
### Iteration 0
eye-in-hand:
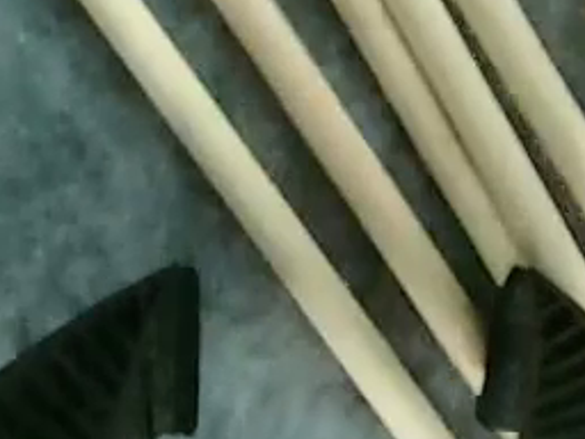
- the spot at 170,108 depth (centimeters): 11.6
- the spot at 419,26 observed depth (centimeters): 11.9

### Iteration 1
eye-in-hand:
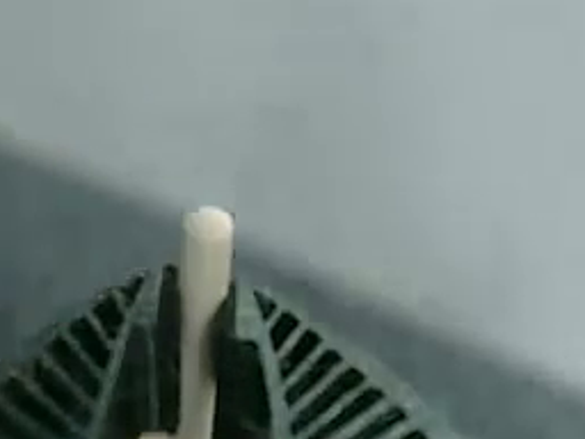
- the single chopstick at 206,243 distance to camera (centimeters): 12.8
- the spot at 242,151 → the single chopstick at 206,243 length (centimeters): 36.3
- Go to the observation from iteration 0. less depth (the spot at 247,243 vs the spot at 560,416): spot at 560,416
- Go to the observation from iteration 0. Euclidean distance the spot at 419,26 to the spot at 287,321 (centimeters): 3.8
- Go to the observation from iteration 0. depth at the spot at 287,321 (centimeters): 12.4
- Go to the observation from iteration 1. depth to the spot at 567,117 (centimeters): 40.3
